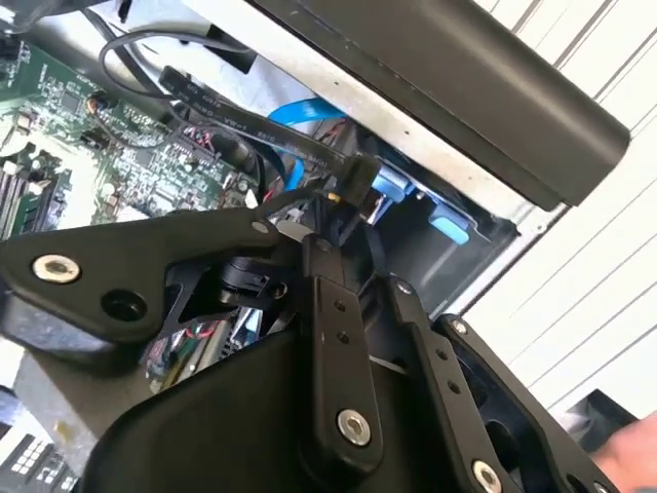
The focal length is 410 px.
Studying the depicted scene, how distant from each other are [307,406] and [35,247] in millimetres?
54

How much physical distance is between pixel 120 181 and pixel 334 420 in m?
0.30

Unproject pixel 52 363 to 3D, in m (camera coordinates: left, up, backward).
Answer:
(0.044, -0.019, -0.065)

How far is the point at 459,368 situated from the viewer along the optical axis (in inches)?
3.66

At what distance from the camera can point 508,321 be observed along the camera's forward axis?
0.37 meters

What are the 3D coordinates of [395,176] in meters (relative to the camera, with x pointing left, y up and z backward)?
(-0.026, 0.026, -0.156)

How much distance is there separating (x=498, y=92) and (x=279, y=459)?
0.12 m

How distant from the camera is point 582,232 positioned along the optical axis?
325mm

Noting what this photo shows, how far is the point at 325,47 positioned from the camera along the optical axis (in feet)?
0.41

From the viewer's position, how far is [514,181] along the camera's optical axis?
14.1 centimetres

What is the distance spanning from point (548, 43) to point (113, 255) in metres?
0.30

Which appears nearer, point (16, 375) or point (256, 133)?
point (16, 375)

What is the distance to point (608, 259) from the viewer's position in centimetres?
33.4

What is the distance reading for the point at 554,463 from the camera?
0.264 feet

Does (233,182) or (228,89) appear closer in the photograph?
(228,89)

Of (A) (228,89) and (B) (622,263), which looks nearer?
(A) (228,89)

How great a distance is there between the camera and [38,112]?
0.948 feet
